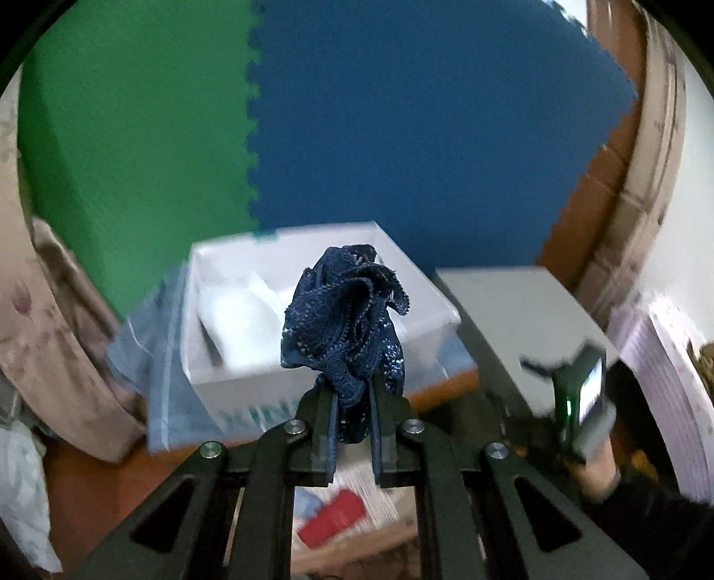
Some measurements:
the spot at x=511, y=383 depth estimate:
42.0 centimeters
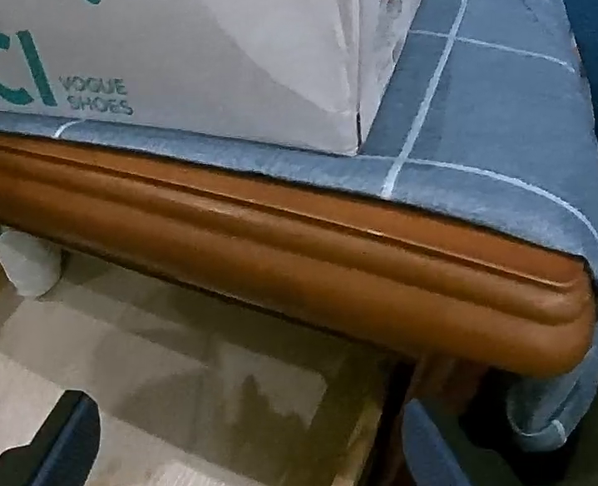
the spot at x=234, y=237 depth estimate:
15.7 centimeters
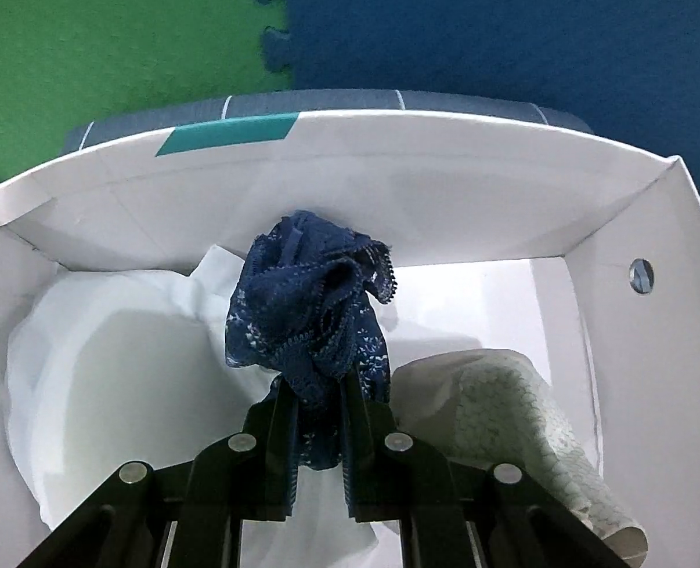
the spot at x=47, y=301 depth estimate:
11.3 centimeters
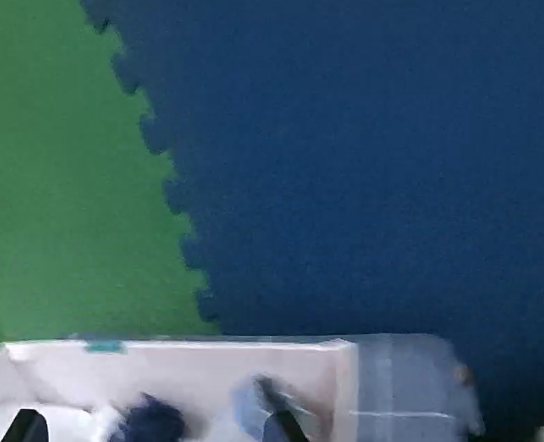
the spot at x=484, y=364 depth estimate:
45.3 centimeters
